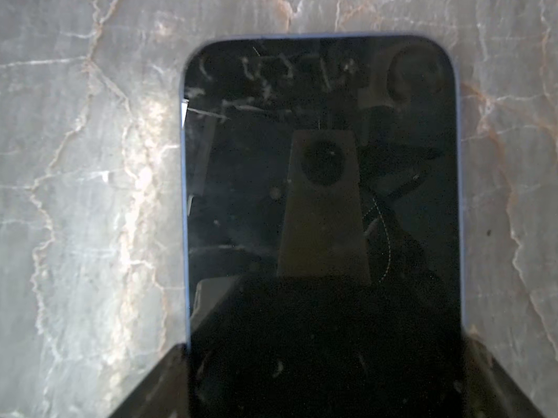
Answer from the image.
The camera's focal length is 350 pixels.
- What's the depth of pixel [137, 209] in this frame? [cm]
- 11.2cm
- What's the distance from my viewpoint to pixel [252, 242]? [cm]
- 9.6cm
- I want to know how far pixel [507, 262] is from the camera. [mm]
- 104mm
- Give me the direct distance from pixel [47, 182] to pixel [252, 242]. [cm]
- 6.4cm
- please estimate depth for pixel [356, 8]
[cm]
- 9.9cm
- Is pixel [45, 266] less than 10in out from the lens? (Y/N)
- Y
